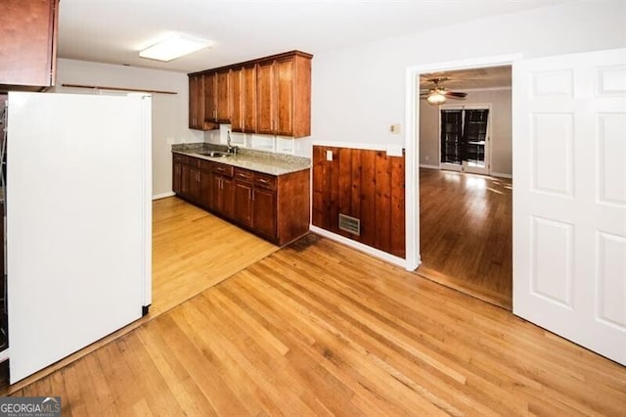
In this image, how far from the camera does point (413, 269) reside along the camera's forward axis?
10.9 ft

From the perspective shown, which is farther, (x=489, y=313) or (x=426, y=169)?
(x=426, y=169)

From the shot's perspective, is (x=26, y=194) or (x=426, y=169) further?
(x=426, y=169)

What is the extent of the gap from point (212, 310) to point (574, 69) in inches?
122

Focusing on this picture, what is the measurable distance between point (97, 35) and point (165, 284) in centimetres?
274

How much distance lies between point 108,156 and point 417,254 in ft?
9.63

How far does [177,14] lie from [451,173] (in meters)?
8.85

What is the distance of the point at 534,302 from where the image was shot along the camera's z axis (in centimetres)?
242

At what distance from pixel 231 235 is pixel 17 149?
2.70m

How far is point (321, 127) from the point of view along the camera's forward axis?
4.05 meters

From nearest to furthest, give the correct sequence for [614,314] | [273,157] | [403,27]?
[614,314], [403,27], [273,157]

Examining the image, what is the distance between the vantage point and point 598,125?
2.00 metres

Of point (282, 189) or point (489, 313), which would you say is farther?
point (282, 189)

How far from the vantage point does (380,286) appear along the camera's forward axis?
9.87ft

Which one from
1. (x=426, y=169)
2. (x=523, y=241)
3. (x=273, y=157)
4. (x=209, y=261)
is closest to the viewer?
(x=523, y=241)

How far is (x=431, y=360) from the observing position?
2.04 metres

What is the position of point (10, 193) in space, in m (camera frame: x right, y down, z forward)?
(-1.65, -0.08, 1.72)

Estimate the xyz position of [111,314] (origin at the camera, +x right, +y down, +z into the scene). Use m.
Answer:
(-1.43, 0.76, 2.24)

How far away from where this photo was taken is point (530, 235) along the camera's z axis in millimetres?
2406

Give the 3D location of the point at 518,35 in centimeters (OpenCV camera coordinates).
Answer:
(159, -133, 243)

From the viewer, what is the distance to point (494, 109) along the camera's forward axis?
29.7 ft

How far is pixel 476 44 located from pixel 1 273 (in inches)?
160

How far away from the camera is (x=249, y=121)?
15.1 ft
